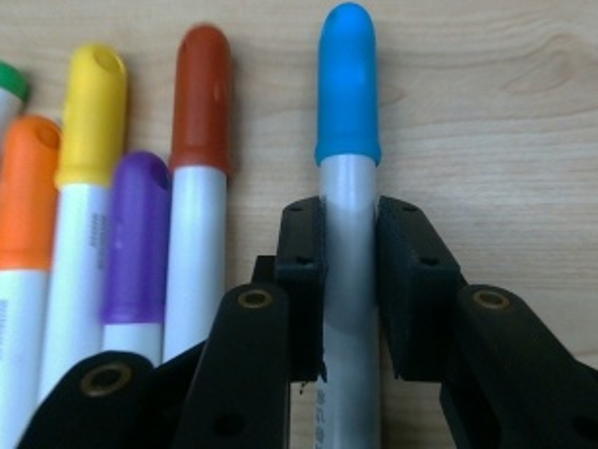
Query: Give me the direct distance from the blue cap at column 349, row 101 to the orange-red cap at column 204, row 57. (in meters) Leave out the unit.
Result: 0.049
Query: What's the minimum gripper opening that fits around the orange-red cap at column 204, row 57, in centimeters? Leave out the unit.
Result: 1.5
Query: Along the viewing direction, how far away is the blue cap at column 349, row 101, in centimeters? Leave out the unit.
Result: 9.5
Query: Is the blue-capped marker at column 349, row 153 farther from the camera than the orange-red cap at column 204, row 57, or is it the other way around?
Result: orange-red cap
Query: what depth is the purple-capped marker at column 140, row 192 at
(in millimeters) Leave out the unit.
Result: 111
